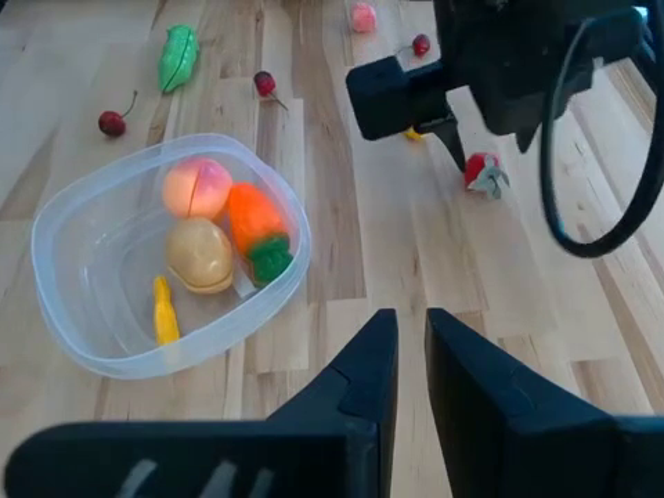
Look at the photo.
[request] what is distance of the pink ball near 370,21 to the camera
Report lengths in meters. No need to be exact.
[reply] Maybe 0.51 m.
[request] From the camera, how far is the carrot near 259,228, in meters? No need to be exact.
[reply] About 0.32 m from the camera.
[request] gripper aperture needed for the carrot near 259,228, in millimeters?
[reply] Maybe 37 mm.
